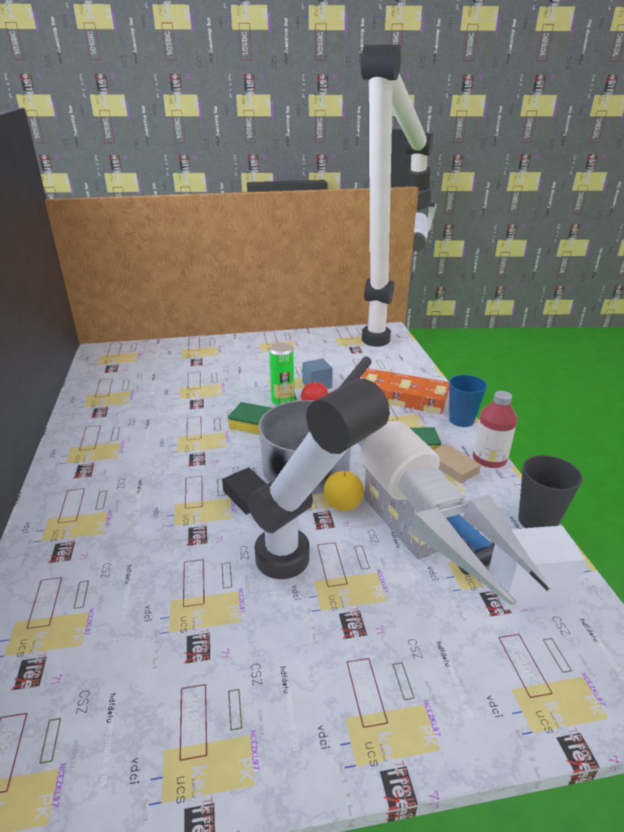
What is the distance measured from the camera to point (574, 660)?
2.363ft

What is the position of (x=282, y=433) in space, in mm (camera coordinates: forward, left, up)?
(1099, 58, -34)

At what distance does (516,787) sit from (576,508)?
1.905 meters

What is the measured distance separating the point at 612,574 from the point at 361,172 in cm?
249.1

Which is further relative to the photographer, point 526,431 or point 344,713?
point 526,431

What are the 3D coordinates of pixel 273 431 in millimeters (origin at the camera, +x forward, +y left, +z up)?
(1079, 74, -31)

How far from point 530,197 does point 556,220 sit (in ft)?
0.777

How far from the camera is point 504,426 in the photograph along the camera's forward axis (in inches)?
39.66

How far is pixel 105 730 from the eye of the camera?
64.4 cm

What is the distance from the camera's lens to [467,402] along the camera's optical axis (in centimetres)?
113.3

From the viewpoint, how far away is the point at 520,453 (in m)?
2.615

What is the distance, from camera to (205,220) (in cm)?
140.0

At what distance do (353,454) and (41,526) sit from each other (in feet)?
1.851

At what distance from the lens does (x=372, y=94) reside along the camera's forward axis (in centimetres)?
111.8

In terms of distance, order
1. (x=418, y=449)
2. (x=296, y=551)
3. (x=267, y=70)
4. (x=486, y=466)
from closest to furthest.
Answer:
(x=418, y=449) < (x=296, y=551) < (x=486, y=466) < (x=267, y=70)

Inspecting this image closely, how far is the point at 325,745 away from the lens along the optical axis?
630 millimetres

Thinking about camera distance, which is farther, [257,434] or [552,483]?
[257,434]
